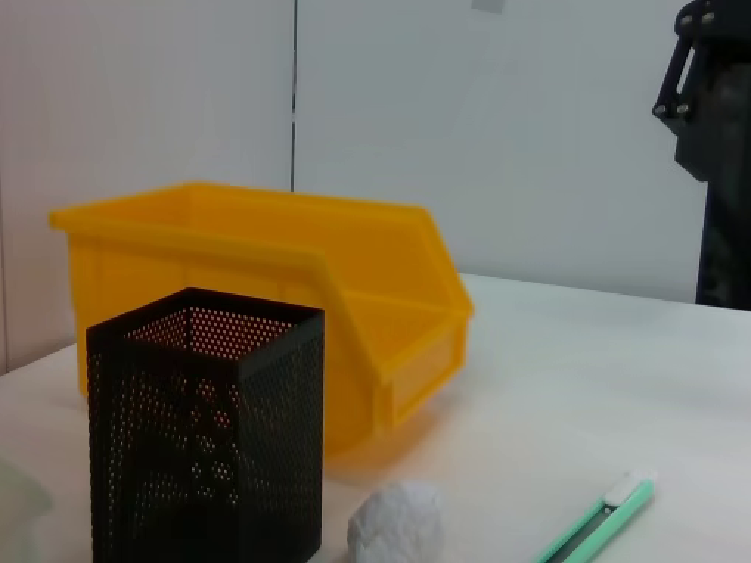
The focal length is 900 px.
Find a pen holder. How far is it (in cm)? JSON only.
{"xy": [204, 378], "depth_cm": 32.4}
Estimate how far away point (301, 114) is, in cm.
91.9
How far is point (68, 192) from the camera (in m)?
0.64
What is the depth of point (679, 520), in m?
0.43
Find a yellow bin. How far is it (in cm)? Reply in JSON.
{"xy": [369, 261], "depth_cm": 56.5}
